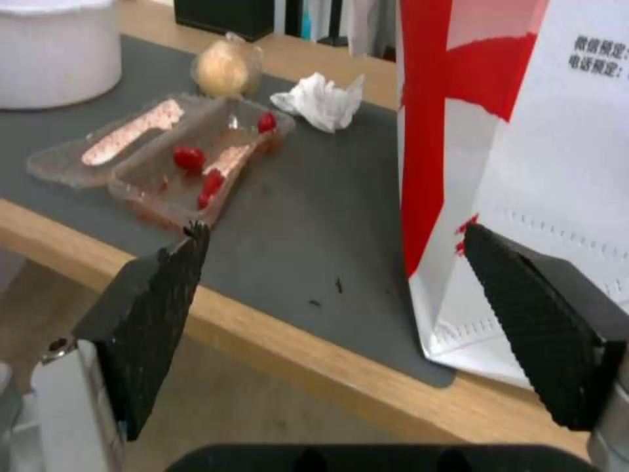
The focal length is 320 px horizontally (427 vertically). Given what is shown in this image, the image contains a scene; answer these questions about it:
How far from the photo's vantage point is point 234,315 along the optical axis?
0.818ft

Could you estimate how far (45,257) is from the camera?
278mm

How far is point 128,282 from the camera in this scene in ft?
0.293

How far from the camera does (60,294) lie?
1177 millimetres

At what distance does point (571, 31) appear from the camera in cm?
14.4

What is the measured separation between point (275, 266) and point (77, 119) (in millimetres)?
316

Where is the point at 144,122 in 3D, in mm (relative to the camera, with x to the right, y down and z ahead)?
(-203, -103, 380)

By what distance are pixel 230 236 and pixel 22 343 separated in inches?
46.47

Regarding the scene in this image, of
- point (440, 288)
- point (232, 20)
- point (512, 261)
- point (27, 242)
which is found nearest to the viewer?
point (512, 261)

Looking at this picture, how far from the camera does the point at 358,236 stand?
1.062ft

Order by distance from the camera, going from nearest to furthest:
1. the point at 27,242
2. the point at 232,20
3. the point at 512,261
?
the point at 512,261 → the point at 27,242 → the point at 232,20

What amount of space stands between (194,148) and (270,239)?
119 mm

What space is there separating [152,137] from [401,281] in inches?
11.79

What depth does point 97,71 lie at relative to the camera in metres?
0.425

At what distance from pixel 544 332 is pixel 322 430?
1023 millimetres

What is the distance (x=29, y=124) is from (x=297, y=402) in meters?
0.892

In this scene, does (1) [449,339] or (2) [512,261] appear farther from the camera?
(1) [449,339]

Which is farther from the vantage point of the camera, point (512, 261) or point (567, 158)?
point (567, 158)

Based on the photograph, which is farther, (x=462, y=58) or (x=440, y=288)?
(x=440, y=288)

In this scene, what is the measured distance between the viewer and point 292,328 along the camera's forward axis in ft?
0.811

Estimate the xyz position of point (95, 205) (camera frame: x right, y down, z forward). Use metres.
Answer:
(-0.212, -0.023, 0.307)

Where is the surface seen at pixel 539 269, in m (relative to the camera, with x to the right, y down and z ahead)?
(0.065, 0.007, 0.092)

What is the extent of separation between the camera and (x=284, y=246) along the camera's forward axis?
0.303 metres
